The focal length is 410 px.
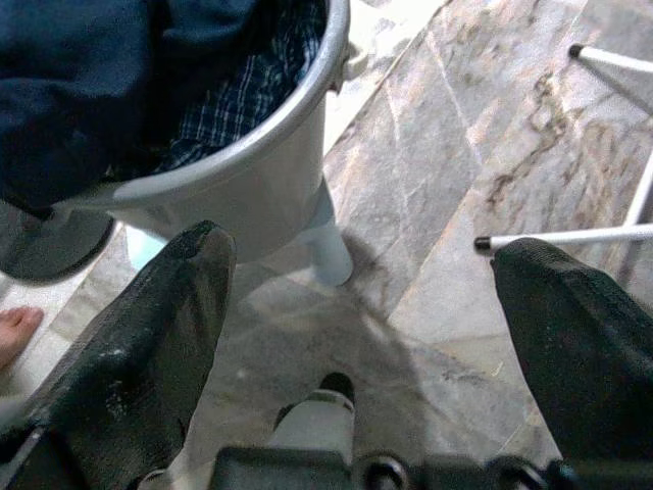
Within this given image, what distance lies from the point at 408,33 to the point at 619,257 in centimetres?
69.8

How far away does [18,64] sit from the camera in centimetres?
23.1

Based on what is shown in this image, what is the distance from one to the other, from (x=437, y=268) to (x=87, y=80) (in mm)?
706

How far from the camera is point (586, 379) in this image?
0.069 meters

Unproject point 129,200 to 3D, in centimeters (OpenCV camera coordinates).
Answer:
(-13.0, -2.8, 26.4)

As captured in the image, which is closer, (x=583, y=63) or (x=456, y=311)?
(x=456, y=311)

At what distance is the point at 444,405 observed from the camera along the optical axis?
0.756m

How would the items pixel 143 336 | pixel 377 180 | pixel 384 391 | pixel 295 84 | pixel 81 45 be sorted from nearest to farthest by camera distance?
pixel 143 336
pixel 81 45
pixel 295 84
pixel 384 391
pixel 377 180

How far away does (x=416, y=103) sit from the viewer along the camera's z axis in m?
0.947

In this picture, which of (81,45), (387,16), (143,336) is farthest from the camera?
(387,16)

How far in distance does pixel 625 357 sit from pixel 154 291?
0.074 m

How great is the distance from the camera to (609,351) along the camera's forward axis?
0.064 metres

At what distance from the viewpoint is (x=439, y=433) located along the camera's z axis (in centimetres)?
74.4

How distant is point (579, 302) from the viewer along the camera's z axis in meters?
0.071

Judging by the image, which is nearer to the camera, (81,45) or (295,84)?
(81,45)

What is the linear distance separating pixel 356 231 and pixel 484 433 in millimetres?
445

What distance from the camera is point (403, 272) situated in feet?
2.717

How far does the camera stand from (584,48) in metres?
0.936

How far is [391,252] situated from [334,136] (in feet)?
0.985

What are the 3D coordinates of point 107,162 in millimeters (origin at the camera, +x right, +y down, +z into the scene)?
(-143, -52, 263)

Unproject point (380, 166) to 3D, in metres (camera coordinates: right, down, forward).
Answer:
(0.111, -0.168, 0.902)

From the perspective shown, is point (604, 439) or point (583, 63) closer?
point (604, 439)
